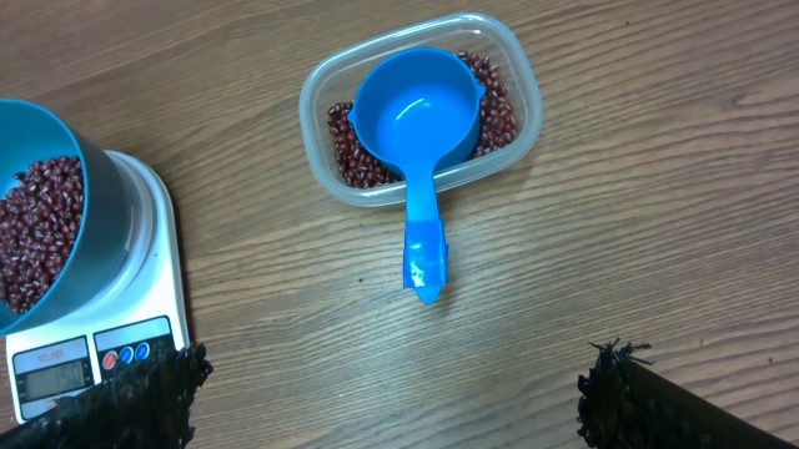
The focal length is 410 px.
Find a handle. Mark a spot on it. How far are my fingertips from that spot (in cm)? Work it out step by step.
Where the fingertips would meet: pixel (395, 371), depth ≈ 9.5 cm
Handle: pixel (426, 247), depth ≈ 24.3 cm
Ahead = object depth - fingertip depth = 24.3 - 9.5 = 14.8 cm
Right of the fingertips ≈ 1.8 cm
Down from the fingertips ≈ -2.0 cm
Total distance = √(ahead² + right² + down²) = √(14.8² + 1.8² + (-2.0)²) = 15.0 cm
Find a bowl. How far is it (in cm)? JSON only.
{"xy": [38, 137], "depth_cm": 31.6}
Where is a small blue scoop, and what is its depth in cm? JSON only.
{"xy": [415, 114], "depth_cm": 31.6}
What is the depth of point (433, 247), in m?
0.242
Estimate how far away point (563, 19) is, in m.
0.349
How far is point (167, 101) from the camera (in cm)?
38.7
